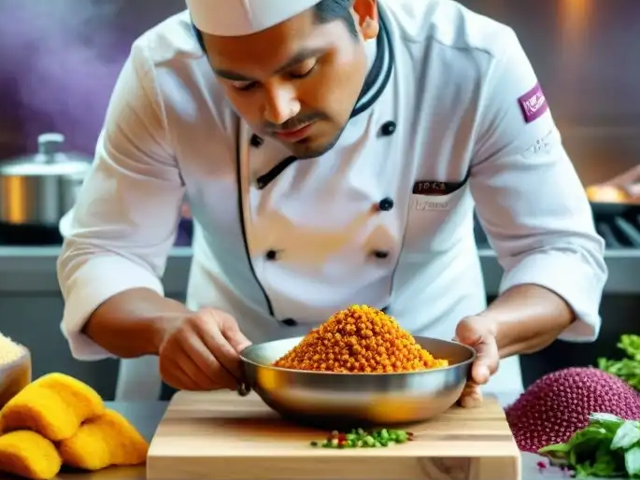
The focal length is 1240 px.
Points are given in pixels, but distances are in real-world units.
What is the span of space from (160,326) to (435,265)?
0.62m

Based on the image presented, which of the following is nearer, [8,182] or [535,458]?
[535,458]

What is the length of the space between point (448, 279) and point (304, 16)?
73 centimetres

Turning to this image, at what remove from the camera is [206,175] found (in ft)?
6.58

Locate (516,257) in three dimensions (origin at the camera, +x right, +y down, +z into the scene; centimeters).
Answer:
(32, 3, 199)

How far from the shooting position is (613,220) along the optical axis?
3.12 meters

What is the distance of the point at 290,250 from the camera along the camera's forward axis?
6.72 feet

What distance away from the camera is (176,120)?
1958 millimetres

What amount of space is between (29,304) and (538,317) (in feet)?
4.74

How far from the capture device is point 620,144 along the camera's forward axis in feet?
11.0

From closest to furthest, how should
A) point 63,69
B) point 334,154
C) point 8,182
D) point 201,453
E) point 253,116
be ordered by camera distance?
1. point 201,453
2. point 253,116
3. point 334,154
4. point 8,182
5. point 63,69

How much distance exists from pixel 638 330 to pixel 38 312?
138cm

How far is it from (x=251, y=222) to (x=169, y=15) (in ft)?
4.89

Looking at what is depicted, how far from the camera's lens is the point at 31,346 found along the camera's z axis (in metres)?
2.87

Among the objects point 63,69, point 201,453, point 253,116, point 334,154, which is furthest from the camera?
point 63,69

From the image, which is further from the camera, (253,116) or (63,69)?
(63,69)

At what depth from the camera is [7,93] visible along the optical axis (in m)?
3.41

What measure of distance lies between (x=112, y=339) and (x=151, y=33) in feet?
1.70

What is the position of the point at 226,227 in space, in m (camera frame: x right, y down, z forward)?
(-0.16, -0.02, 2.08)

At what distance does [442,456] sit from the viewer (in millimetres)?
1351

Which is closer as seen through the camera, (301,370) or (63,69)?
(301,370)

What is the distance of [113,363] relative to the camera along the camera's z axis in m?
2.93

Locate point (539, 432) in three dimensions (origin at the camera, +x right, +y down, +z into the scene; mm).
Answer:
(273, 240, 1538)
